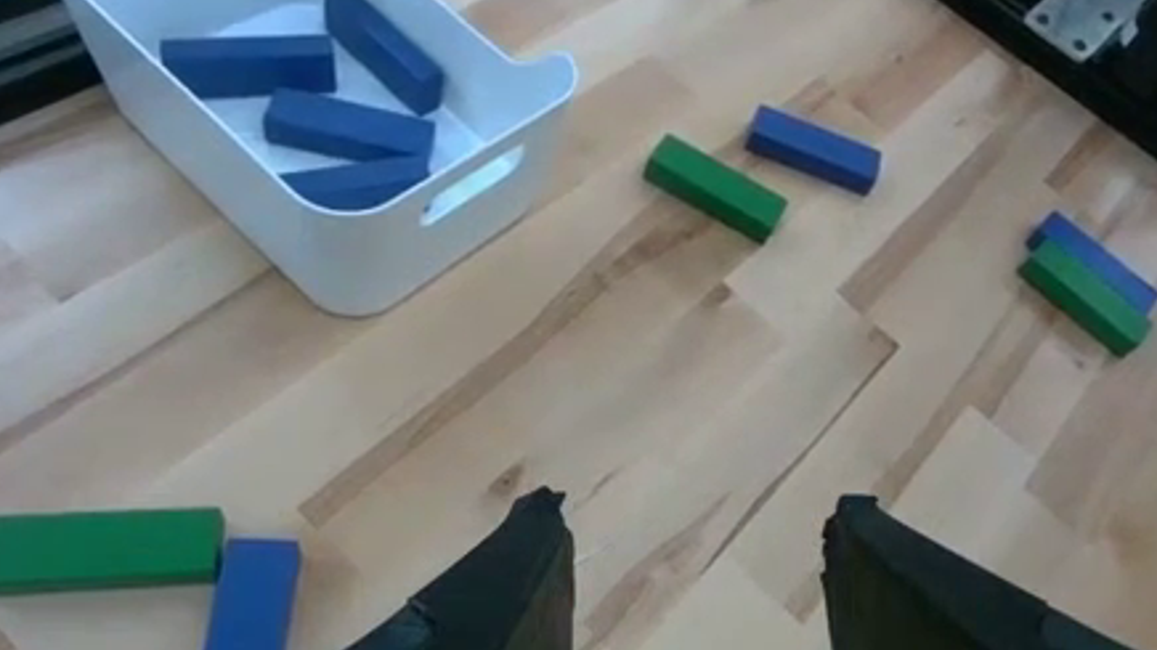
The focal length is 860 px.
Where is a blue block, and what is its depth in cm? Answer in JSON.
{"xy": [245, 619], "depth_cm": 29.1}
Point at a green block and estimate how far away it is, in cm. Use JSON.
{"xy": [96, 550], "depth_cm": 29.2}
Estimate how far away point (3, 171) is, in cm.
36.9
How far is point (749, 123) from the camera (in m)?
0.494
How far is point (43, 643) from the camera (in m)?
0.287
